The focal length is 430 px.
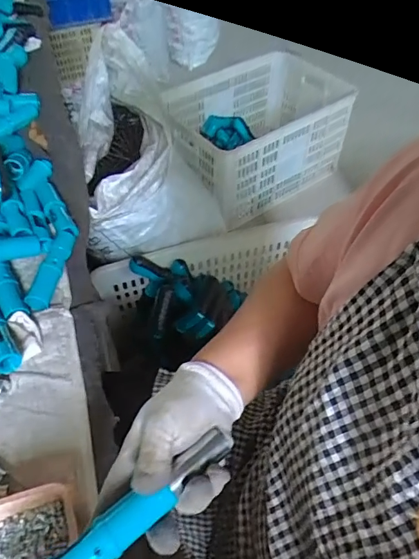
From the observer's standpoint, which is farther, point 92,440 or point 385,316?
point 92,440

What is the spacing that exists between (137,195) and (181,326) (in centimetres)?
28.6

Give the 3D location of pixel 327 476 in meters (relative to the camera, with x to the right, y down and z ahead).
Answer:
(0.079, 0.133, 0.287)

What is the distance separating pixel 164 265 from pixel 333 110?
2.757 feet

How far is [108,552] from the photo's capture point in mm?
304

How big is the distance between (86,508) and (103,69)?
928 millimetres

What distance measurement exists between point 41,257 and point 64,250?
0.043m

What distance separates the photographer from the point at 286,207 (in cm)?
161.6

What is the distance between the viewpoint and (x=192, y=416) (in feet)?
1.153

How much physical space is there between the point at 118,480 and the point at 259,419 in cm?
26.5

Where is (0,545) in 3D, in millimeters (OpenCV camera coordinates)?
(-186, 237, 379)

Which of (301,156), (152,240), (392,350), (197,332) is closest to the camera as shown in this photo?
(392,350)

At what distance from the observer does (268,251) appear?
1.096 m

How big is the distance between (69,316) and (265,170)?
100.0cm

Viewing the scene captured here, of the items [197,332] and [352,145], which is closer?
[197,332]

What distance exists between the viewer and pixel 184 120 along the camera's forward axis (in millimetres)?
1459

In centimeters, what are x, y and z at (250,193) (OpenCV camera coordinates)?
(13.8, -28.8, 142.8)

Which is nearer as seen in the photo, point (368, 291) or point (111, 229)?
point (368, 291)

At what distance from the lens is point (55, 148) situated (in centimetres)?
77.7

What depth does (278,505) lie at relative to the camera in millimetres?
349

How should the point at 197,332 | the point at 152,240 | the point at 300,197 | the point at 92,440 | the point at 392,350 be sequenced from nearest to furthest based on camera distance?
the point at 392,350, the point at 92,440, the point at 197,332, the point at 152,240, the point at 300,197

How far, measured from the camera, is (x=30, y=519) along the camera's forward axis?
0.388 meters

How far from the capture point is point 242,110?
1.698 m
